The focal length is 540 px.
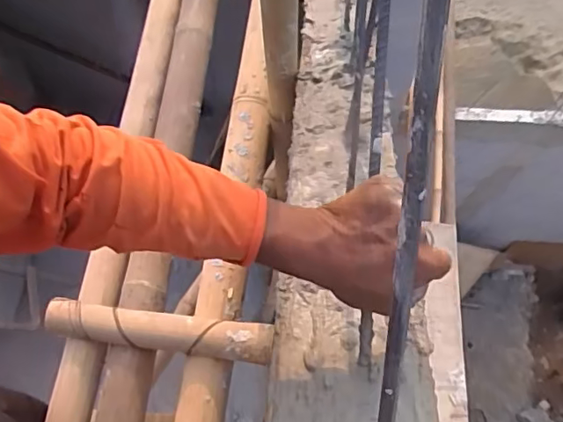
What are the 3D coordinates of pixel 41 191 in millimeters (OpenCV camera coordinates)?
(-152, -13, 344)

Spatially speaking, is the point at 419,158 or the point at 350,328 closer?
the point at 419,158

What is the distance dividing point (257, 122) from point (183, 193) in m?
0.674

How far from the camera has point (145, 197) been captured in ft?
1.251

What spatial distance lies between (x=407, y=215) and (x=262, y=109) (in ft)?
2.951

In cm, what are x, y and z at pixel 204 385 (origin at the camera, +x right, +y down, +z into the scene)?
(-12.7, 28.8, 89.1)

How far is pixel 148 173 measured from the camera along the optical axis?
386 millimetres

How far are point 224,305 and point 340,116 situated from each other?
0.378m

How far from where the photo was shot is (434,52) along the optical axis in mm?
148

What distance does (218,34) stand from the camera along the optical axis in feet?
6.693

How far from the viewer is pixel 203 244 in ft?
1.312

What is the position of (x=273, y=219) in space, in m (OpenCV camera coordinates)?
(-0.006, 0.006, 0.405)

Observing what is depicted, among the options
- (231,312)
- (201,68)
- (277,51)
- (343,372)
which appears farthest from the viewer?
(201,68)

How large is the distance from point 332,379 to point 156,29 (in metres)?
0.977

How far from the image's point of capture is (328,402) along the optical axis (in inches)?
17.21

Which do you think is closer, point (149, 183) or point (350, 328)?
point (149, 183)

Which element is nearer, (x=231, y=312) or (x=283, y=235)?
(x=283, y=235)

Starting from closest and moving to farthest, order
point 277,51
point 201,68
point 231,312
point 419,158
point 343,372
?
point 419,158
point 343,372
point 277,51
point 231,312
point 201,68

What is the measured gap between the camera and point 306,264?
0.399 meters

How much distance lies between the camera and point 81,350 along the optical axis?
958 mm

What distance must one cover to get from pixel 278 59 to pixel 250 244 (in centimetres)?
47.6

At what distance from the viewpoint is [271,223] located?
400mm

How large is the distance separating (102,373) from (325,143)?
1.856ft
